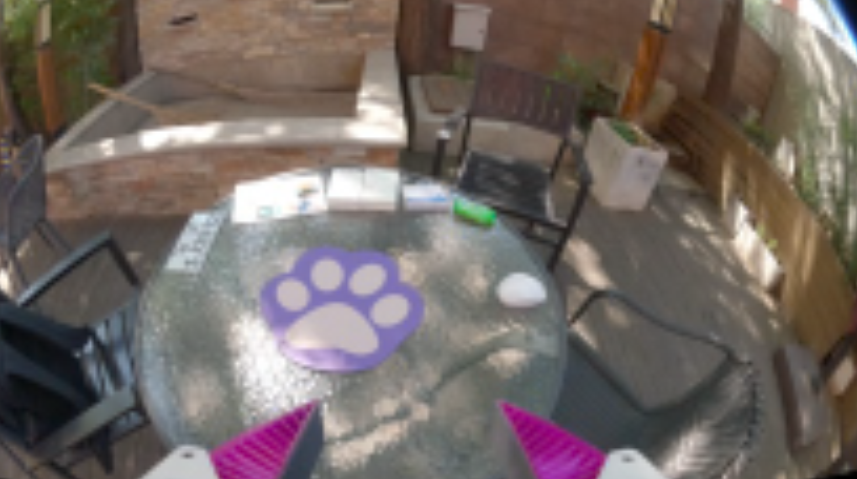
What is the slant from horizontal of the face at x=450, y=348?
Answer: about 0°
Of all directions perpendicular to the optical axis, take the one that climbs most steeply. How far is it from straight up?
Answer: about 40°
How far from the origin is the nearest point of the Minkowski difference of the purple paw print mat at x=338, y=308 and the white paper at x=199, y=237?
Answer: about 5.6 inches
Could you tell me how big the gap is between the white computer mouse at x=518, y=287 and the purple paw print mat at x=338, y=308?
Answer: about 5.3 inches
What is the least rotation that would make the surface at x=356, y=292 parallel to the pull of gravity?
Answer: about 87°
